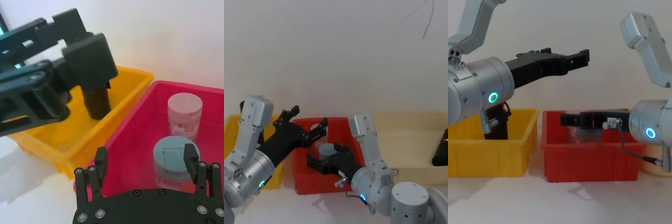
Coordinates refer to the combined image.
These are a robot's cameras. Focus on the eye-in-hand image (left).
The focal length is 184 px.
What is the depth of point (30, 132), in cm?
35.1
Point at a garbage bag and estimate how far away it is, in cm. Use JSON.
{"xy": [95, 100], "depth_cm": 34.5}
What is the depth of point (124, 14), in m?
0.393
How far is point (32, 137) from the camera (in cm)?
26.1
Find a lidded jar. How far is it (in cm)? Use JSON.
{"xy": [176, 156], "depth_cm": 19.2}
